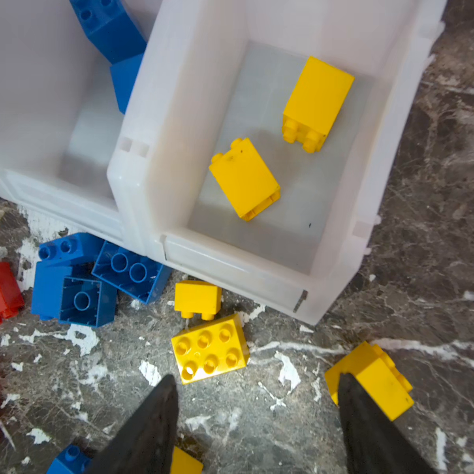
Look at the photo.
Judging by the image, how wide do you think the yellow lego at (317, 97) is? (Unit: cm) Round it. Say it as you would aloud.
three centimetres
Compute the depth of the yellow brick at (212, 352) in camera coordinates. (Unit: cm) Round it. Say it as you would aloud.
nineteen centimetres
What's the distance to the blue lego at (138, 275) from the camera position? (Unit: cm) Round it. Say it as you would aloud.
nineteen centimetres
